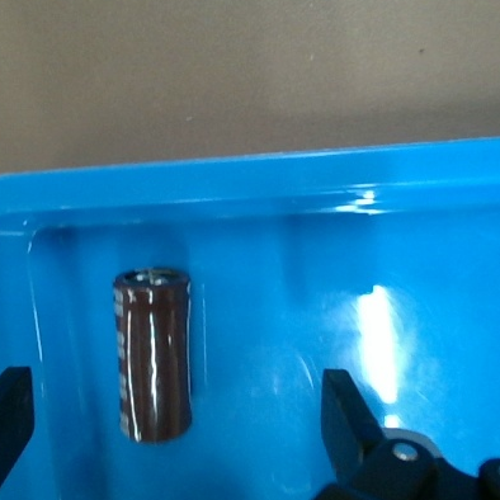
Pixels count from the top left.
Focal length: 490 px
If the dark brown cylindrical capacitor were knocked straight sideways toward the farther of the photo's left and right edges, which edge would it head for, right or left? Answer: right
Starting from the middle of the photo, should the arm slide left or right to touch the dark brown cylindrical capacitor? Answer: left
